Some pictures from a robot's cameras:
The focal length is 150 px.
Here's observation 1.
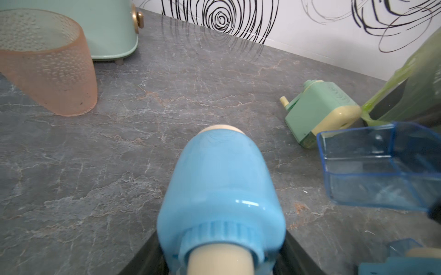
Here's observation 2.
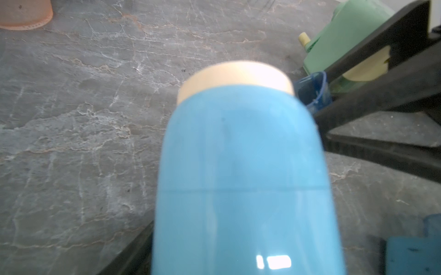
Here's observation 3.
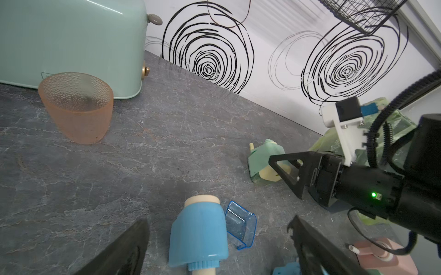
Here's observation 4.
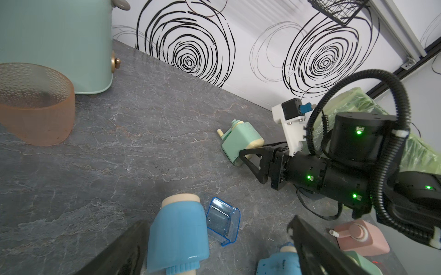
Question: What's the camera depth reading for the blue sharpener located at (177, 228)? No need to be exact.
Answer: Roughly 6 inches

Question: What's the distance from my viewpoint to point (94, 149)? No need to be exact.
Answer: Roughly 10 inches

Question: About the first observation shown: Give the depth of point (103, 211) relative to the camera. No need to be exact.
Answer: Roughly 6 inches

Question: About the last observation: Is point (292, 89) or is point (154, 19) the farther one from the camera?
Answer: Point (292, 89)

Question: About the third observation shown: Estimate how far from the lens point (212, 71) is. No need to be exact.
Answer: Roughly 22 inches

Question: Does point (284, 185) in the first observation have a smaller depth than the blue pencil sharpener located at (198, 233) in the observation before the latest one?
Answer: No

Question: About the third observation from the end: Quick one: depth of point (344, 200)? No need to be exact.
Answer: Roughly 6 inches

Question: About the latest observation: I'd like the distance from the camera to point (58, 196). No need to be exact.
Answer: Roughly 8 inches

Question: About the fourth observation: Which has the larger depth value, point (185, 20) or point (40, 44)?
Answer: Point (185, 20)

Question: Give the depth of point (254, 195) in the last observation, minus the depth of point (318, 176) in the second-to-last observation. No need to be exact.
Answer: 5 inches

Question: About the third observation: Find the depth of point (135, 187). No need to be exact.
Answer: Roughly 10 inches

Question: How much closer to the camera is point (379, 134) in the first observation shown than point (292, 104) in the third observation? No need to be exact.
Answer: 22 inches

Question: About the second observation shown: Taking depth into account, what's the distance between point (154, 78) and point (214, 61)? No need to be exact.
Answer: Roughly 3 inches

